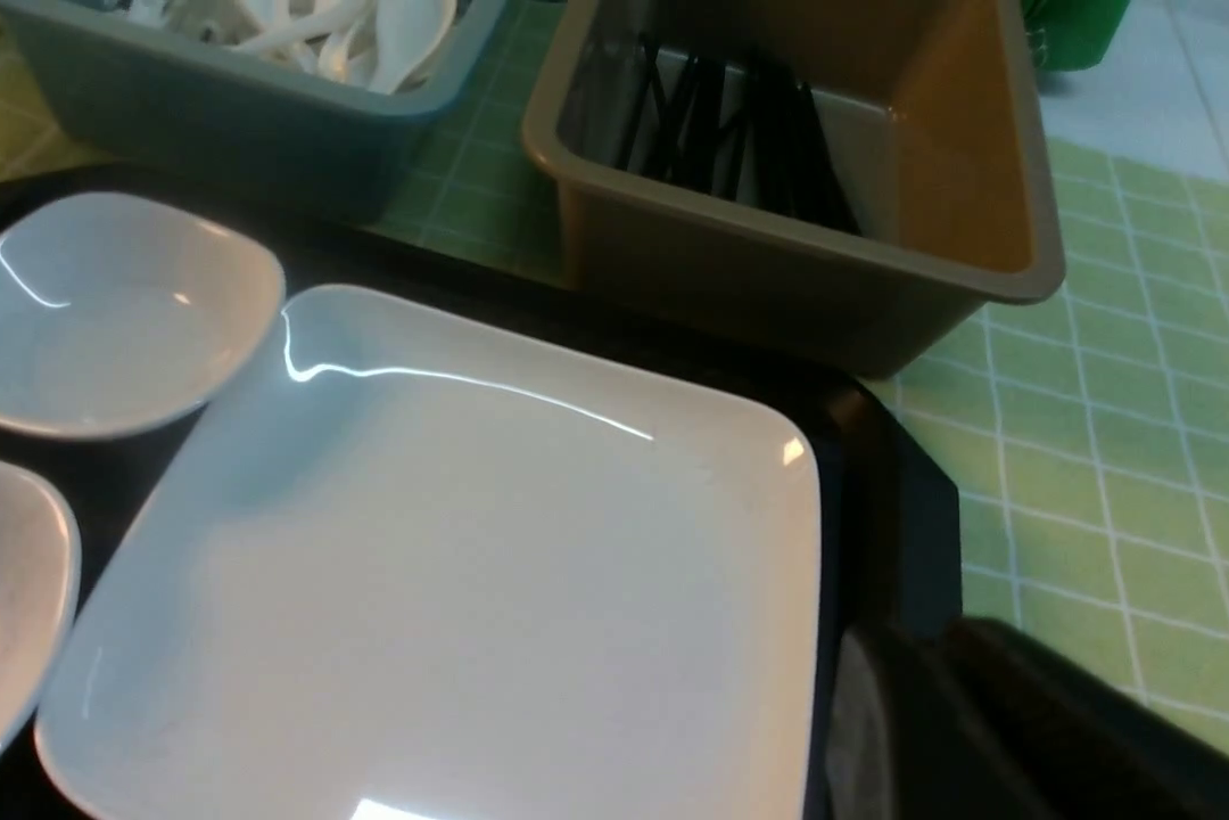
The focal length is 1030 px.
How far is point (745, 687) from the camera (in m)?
0.37
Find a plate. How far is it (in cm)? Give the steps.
Position in the image: (453, 611)
Endpoints: (117, 552), (819, 552)
Apparent size = 819 - 117 = 702 px
True size ≈ 25.8 cm
Depth = focal length · true size / apparent size = 1030 · 25.8 / 702 = 37.9 cm
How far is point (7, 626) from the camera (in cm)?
34.1
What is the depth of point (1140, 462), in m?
0.48
